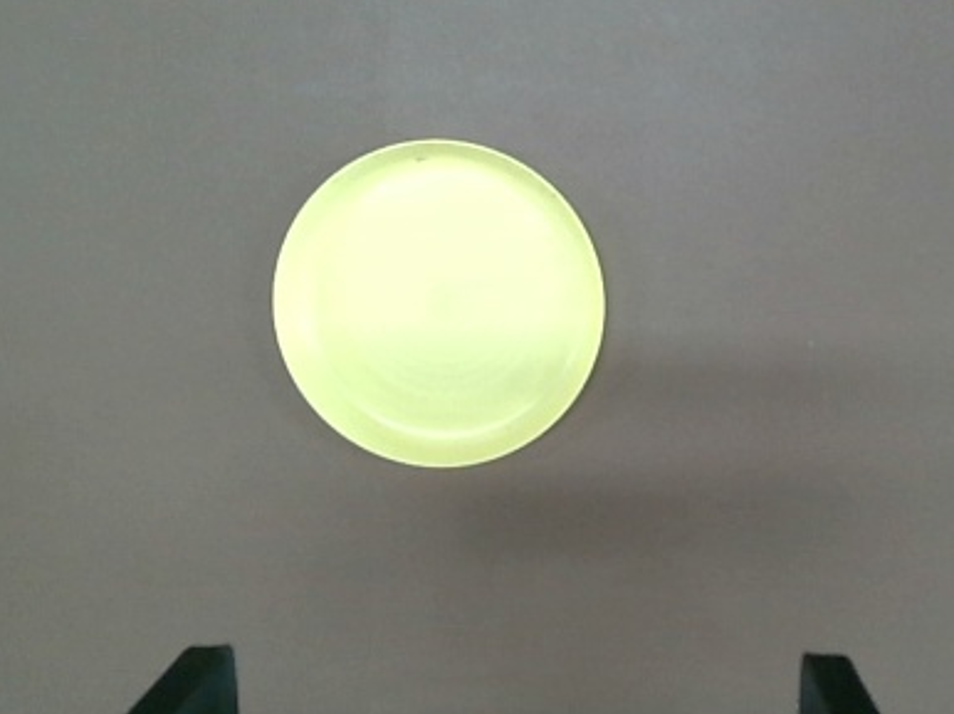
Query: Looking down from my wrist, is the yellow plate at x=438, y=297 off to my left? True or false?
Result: true
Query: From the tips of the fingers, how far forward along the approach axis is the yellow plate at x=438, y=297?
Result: 0.397 meters
